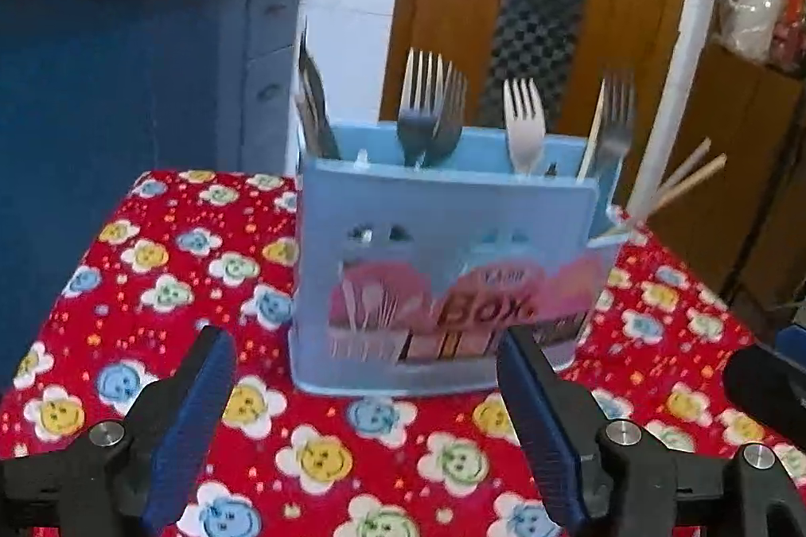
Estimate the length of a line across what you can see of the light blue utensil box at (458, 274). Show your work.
Real size ≈ 15.8 cm
Edges: (451, 392), (467, 128)
Size in the image = √((467 - 451)² + (392 - 128)²) = 264 px
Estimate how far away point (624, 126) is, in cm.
27.2
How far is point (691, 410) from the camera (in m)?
0.270
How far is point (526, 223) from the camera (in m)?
0.232
